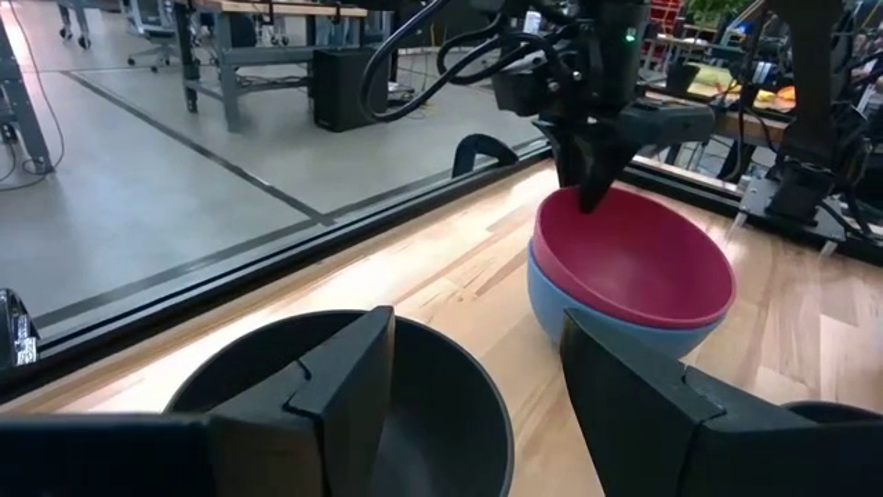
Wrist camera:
Prompt: what correction lines the end effector up with the black round bowl at <446, 454>? horizontal and vertical
Response: left: 1 centimetre / down: 13 centimetres

Prompt: How much more must the gripper move forward for its fingers to be level with the black round bowl at <446, 454>?
Response: 10 centimetres

Prompt: If the end effector should aim straight at the blue bowl at <672, 343>, what in-plane move is needed?
Response: right: 13 centimetres / down: 9 centimetres

Prompt: Please report the left/right offset of the red bowl at <627, 256> from the gripper.
Response: right: 14 centimetres

Prompt: Quick check: fingertips to the red bowl at <627, 256>, along the approach axis, how far?
Response: 26 centimetres

Prompt: After a 19 centimetres push forward along its pointing axis, is the end effector still shy of the blue bowl at <672, 343>?
Response: no

